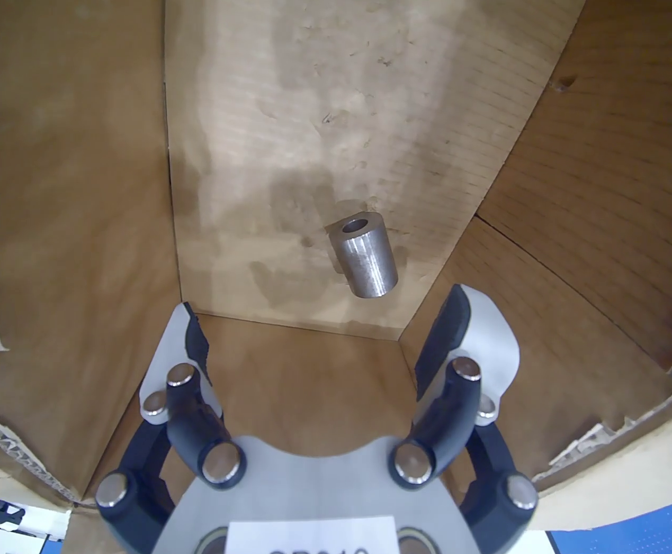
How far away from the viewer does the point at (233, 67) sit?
0.144 m
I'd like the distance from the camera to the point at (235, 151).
0.171 m
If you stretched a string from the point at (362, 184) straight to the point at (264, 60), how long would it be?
0.099 m
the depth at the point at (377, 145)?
0.178 m
